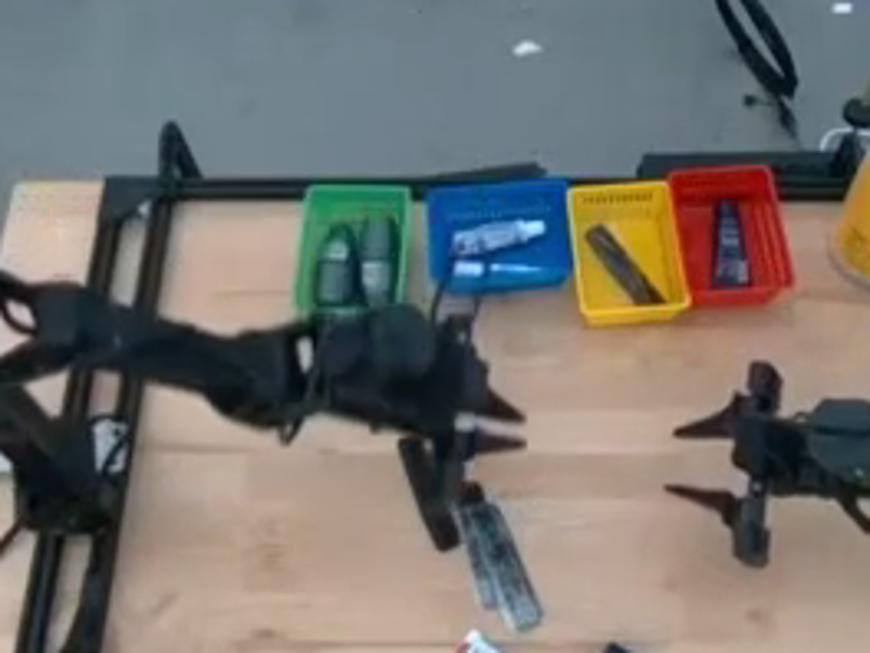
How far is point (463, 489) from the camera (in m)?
0.892
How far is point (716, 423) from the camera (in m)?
0.952
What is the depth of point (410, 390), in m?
0.904
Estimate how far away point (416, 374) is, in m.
0.909
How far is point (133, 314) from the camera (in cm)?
75.5
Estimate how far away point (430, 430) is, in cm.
92.0
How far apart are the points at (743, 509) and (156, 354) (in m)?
0.503
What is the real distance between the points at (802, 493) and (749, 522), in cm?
5.7
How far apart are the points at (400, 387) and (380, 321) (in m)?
0.089
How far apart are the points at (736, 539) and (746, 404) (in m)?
0.126
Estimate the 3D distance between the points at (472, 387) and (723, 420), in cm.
23.5
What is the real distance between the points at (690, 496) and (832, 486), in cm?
12.3
